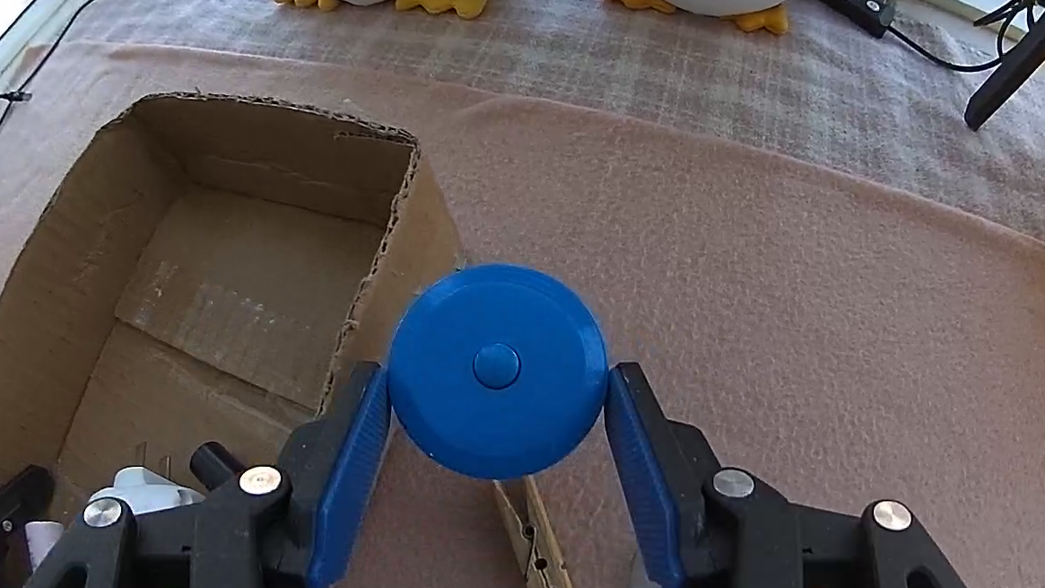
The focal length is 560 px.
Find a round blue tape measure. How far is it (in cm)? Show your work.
Location: (500, 355)
Edges: (481, 265), (513, 476)
Apparent size = sqrt((513 - 481)**2 + (476 - 265)**2) = 213 px
Real size ~ 4.7 cm
Distance = focal length * real size / apparent size = 560 * 4.7 / 213 = 12.4 cm
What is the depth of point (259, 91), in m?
0.285
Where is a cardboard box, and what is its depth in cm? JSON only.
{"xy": [221, 254], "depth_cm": 22.5}
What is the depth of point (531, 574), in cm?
14.4
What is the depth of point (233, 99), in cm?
18.6
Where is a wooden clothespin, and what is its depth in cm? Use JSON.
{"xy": [529, 530], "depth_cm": 15.4}
